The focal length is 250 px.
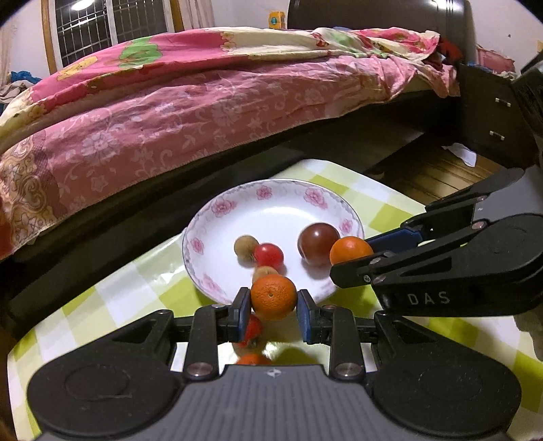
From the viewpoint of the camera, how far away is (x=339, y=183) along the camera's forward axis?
0.347 metres

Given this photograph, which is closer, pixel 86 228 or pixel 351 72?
pixel 86 228

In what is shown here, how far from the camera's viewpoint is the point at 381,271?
12.4 cm

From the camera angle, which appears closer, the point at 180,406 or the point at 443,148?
the point at 180,406

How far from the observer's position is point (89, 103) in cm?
20.9

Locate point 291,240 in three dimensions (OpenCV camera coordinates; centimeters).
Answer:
(2.0, 0.5, 27.0)

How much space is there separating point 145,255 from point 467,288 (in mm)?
290

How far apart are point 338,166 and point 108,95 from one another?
0.344 metres

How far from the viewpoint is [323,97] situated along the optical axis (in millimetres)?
373

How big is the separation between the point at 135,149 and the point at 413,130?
31.76 inches

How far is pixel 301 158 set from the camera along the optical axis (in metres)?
0.392

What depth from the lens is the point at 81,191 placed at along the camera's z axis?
0.213 meters

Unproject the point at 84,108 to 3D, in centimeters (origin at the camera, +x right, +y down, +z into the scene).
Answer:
(-22.3, -15.1, 20.7)

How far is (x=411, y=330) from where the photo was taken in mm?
79

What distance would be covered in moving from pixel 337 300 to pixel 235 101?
0.264m

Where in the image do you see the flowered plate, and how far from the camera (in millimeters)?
(272,210), 304 millimeters

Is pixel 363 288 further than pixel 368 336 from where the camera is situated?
Yes

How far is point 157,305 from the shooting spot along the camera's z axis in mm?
226
